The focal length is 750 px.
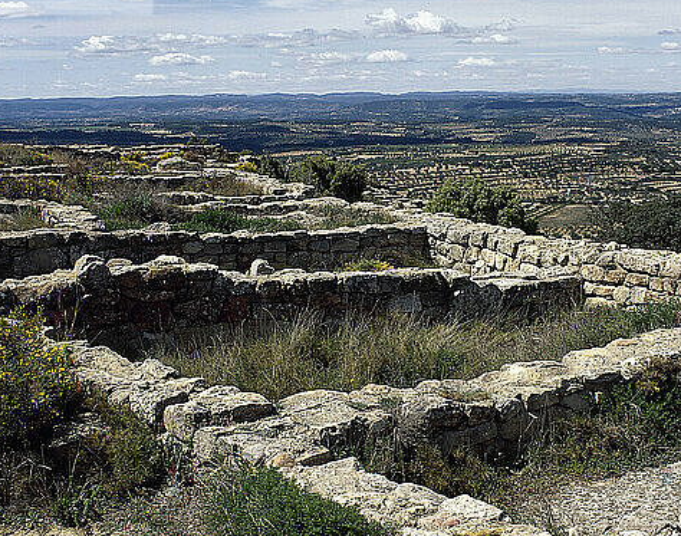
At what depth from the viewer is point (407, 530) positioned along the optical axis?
3577mm

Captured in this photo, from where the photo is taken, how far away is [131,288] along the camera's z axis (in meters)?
7.70

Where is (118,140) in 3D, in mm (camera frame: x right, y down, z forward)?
(-20341, -11744, 69755)

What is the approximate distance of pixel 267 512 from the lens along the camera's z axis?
384 centimetres

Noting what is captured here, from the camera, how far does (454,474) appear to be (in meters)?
4.89

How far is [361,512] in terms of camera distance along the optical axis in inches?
149

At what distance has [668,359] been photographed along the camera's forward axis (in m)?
6.03

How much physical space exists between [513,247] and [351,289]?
4.21 metres

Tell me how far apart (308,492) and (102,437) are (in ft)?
5.57

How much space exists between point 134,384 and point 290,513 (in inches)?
86.9

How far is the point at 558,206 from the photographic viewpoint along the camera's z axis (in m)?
61.3

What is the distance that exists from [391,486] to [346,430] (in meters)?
0.76

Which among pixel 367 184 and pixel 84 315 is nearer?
pixel 84 315

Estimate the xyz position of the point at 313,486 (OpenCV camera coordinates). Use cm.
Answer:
(-14, 117, 409)

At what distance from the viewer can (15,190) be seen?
1620 cm

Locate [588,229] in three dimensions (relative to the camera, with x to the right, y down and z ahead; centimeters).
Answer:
(1326, -207, 3991)

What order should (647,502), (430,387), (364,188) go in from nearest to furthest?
(647,502) → (430,387) → (364,188)

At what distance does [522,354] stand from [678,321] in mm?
1857

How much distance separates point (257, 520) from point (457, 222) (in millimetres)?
10342

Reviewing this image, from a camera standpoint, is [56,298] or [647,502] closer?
[647,502]

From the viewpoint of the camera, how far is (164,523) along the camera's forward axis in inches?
173

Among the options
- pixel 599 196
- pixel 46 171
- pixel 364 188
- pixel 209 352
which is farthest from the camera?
pixel 599 196
